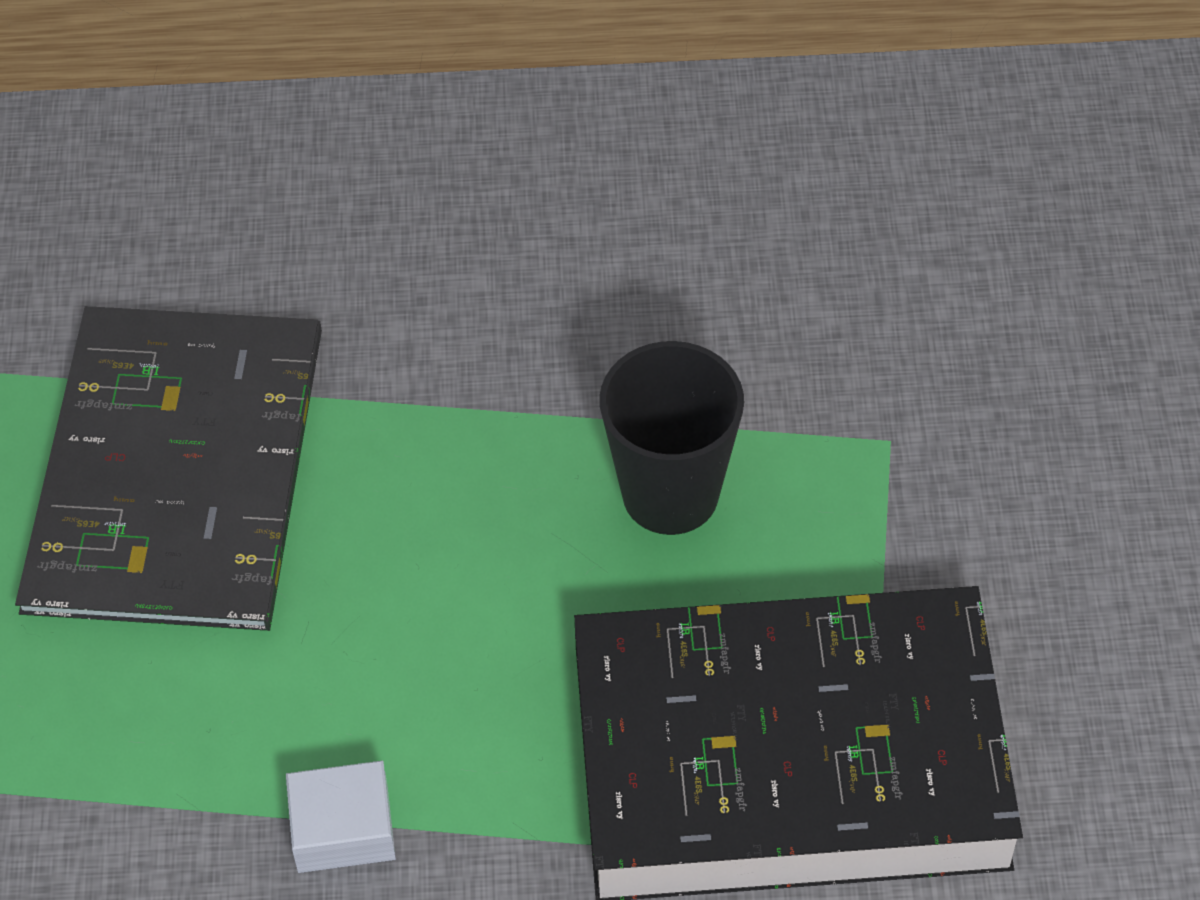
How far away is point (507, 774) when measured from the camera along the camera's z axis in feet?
3.915

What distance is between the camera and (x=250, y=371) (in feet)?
4.284

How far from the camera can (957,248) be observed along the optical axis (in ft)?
4.440

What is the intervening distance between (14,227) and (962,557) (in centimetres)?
50.9

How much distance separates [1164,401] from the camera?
51.17 inches

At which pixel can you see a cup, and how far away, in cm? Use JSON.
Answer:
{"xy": [671, 419], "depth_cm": 126.3}

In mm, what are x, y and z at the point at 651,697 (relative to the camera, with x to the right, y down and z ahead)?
(23, 108, 1176)

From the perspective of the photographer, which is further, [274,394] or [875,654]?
[274,394]

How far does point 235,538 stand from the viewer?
49.32 inches

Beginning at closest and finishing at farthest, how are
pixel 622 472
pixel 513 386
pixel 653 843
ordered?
pixel 653 843
pixel 622 472
pixel 513 386

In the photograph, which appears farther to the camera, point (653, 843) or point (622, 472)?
point (622, 472)

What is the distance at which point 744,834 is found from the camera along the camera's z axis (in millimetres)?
1139

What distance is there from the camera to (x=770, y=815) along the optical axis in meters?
1.143

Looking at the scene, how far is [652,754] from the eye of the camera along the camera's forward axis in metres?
1.160

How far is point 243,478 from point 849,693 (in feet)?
1.011

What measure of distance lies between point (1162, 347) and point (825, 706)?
0.922 feet

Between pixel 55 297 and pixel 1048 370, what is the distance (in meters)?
0.494

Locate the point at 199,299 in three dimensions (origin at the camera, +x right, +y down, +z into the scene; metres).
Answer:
(-0.200, -0.075, 1.343)
